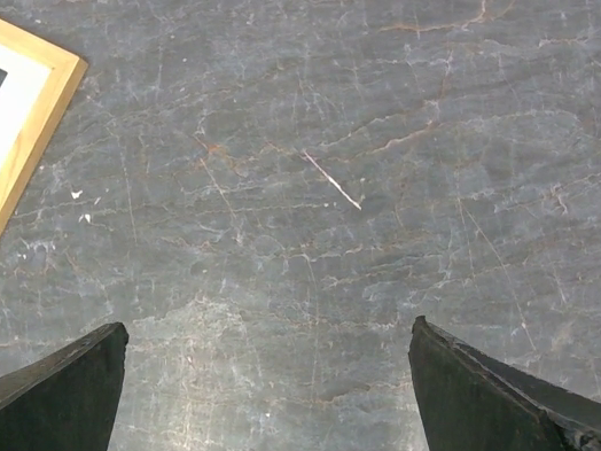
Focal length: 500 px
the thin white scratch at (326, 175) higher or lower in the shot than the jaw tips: Higher
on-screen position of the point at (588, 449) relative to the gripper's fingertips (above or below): Below
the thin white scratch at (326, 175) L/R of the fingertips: Right
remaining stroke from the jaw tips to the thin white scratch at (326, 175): 23.8 centimetres
